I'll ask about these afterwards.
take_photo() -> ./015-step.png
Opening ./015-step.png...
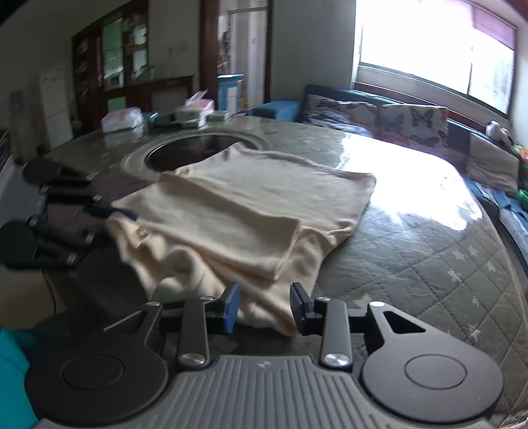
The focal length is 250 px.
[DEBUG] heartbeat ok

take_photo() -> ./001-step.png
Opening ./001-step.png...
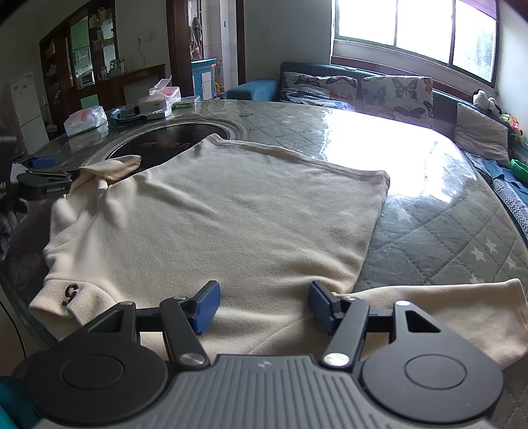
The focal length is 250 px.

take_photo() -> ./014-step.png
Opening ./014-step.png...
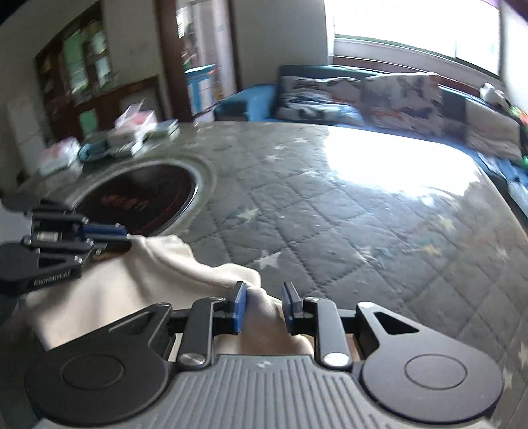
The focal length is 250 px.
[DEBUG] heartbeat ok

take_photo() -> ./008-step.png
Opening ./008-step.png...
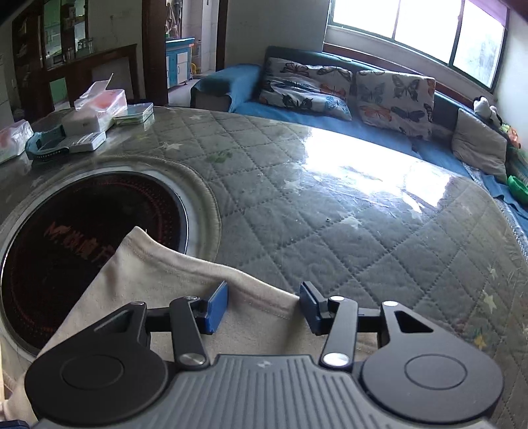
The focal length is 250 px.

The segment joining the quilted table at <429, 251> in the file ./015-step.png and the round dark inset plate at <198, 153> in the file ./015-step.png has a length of 44.6 cm.
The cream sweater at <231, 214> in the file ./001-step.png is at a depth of 23.3 cm.
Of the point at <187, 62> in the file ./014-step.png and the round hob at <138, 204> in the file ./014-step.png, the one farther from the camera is the point at <187, 62> in the file ./014-step.png.
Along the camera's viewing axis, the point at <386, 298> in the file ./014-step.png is 17.4 cm out.
